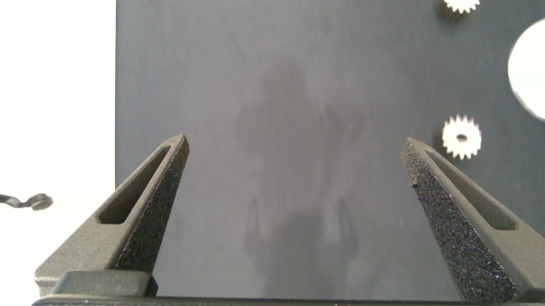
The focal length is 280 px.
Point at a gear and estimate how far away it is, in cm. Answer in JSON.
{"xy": [462, 134], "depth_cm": 31.2}
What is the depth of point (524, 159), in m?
0.322
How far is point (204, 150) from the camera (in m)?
0.362
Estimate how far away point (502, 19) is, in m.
0.355
